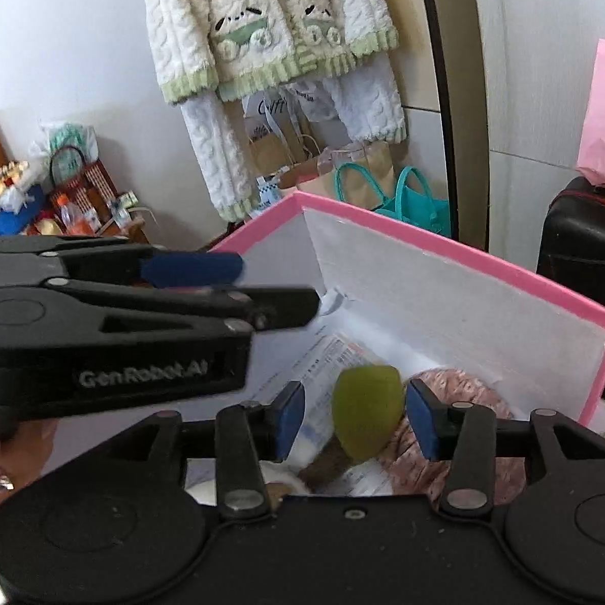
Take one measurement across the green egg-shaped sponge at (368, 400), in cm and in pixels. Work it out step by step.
Actual size ~ 5.3 cm
Edges: (368, 365), (368, 459)
Apparent size = 459 - 365 = 94 px
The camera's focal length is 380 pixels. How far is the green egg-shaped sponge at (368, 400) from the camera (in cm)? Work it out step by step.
Distance from the camera = focal length * actual size / apparent size = 380 * 5.3 / 94 = 21.4 cm
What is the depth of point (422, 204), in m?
0.90
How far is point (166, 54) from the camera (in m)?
0.56
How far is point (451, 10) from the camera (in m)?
0.72
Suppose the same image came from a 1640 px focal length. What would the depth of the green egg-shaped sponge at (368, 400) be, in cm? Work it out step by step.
Distance from the camera = focal length * actual size / apparent size = 1640 * 5.3 / 94 = 92.5 cm
